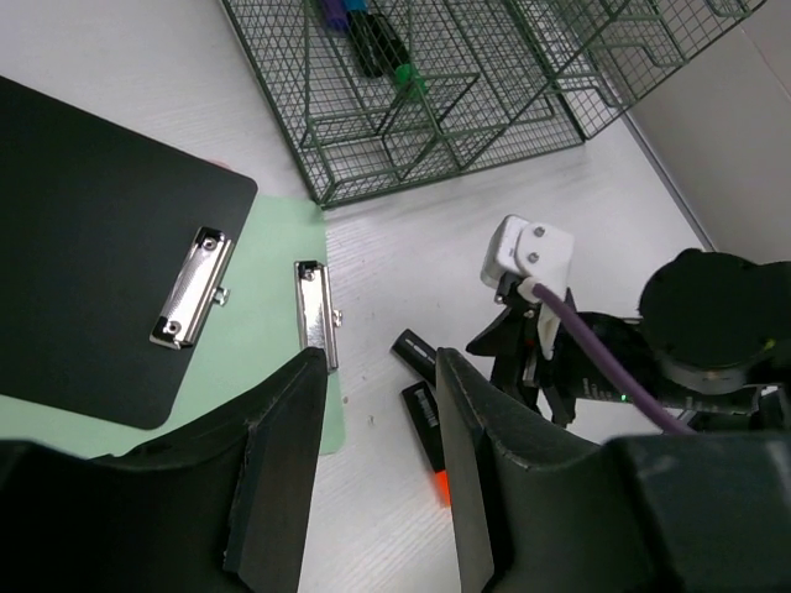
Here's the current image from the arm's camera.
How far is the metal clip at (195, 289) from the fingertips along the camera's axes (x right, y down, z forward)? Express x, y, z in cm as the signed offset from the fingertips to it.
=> (-14.7, -2.7, 21.5)
